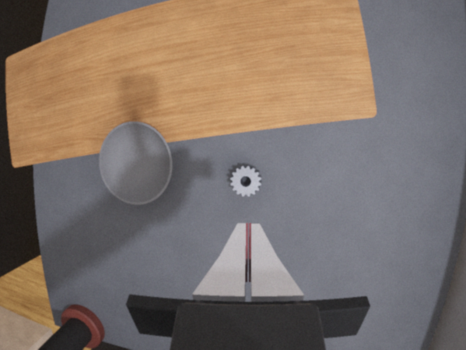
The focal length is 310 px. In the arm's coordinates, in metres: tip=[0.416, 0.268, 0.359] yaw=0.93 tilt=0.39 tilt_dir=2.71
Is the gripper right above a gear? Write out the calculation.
Gear: pixel (243, 185)
Spot straight below the gripper: (265, 169)
Error right in the image ≈ -0.027 m
Error up in the image ≈ -0.019 m
Image right, in the arm's axes = (cos(yaw), sin(yaw)) = (cos(0.93), sin(0.93)) = (0.598, 0.802)
Image up, in the arm's axes = (-sin(yaw), cos(yaw)) = (-0.802, 0.598)
Move = error right × image right + error up × image up = -0.027 × (0.598, 0.802) + (-0.019) × (-0.802, 0.598) = (-0.001, -0.033) m
Goal = tip + move = (0.416, 0.268) + (-0.001, -0.033) = (0.415, 0.235) m
Length of the move = √((-0.001)² + (-0.033)²) = 0.033 m
Lined up (within 0.02 m)? 0.033 ≥ 0.02, so no
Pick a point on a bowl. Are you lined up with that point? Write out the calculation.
Bowl: pixel (135, 163)
Spot straight below the gripper: (265, 169)
Error right in the image ≈ -0.185 m
Error up in the image ≈ 0.007 m
Image right, in the arm's axes = (cos(yaw), sin(yaw)) = (cos(0.93), sin(0.93)) = (0.598, 0.802)
Image up, in the arm's axes = (-sin(yaw), cos(yaw)) = (-0.802, 0.598)
Move = error right × image right + error up × image up = -0.185 × (0.598, 0.802) + 0.007 × (-0.802, 0.598) = (-0.116, -0.144) m
Goal = tip + move = (0.416, 0.268) + (-0.116, -0.144) = (0.300, 0.124) m
Length of the move = √((-0.116)² + (-0.144)²) = 0.185 m
Lined up (within 0.02 m)? 0.185 ≥ 0.02, so no
